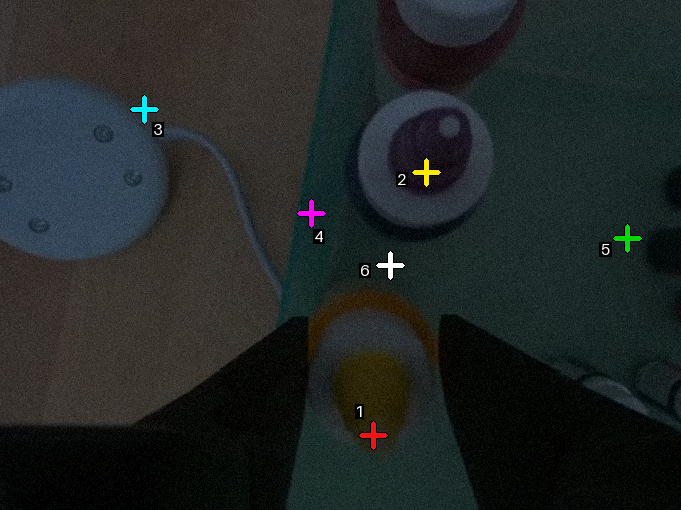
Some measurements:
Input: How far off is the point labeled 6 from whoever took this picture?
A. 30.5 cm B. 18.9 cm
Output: B
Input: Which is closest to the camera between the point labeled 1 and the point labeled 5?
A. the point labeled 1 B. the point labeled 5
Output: A
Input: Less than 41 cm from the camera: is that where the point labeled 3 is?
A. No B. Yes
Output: B
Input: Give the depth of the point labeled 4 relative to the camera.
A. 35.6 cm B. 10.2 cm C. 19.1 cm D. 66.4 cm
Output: C
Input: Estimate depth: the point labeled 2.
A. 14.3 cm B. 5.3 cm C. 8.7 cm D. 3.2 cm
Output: C
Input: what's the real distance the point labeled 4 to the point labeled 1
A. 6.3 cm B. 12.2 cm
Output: B
